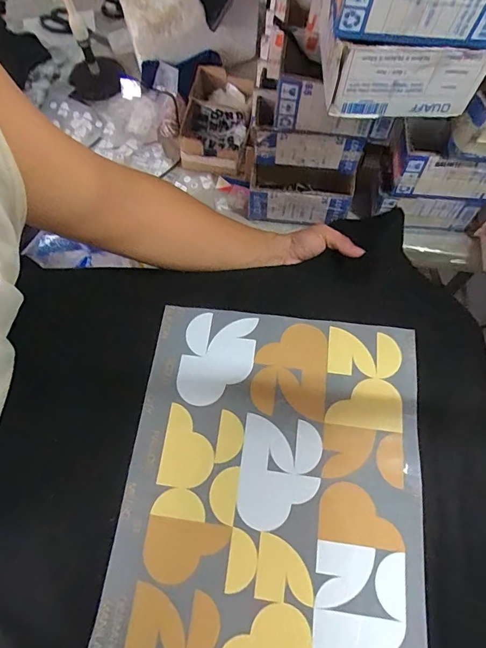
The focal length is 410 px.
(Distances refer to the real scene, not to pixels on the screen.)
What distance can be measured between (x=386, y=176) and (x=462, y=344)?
331 millimetres

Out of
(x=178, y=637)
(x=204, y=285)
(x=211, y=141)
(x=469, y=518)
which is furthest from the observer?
(x=211, y=141)

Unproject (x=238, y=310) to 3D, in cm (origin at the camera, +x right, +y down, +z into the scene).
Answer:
(-0.5, -1.5, 48.0)

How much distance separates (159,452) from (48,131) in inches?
12.01

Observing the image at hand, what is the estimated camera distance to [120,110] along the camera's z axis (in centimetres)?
81.1

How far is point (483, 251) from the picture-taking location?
0.65 metres

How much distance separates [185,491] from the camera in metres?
0.41

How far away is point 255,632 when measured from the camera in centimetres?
36.1

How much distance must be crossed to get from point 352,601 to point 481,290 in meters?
0.63

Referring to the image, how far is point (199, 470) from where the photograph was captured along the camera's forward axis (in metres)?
0.41

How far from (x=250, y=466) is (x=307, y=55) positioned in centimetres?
50.7

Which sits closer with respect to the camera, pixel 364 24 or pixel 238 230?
pixel 364 24

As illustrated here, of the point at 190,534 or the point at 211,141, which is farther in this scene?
the point at 211,141

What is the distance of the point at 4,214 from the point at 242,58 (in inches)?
27.78

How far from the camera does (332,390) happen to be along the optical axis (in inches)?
17.64

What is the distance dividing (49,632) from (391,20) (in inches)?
24.59

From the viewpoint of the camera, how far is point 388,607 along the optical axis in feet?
1.20

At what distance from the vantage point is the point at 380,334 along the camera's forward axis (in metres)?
0.47

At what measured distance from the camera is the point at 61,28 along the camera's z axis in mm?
898

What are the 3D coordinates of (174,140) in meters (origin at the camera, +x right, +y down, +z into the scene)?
(-0.127, -0.339, 0.765)

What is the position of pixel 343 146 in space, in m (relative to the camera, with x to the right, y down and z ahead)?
(0.139, -0.246, 0.576)

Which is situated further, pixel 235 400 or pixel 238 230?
pixel 238 230

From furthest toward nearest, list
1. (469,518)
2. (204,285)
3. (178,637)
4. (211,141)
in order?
(211,141) > (204,285) > (469,518) > (178,637)
